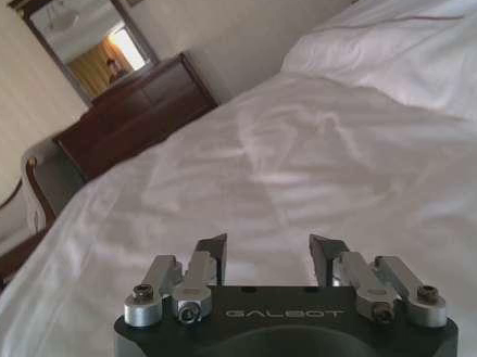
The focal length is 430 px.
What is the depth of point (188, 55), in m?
3.503
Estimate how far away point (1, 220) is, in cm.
359.9
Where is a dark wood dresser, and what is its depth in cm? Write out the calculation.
Location: (163, 97)
Opposite edges: (69, 156), (196, 76)
Size in pixels = sqrt((196 - 69)^2 + (156 - 76)^2) = 150 px
Physical size ≈ 113.4 cm
Depth = focal length * physical size / size in pixels = 430 * 113.4 / 150 = 325.1 cm
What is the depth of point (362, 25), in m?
1.007
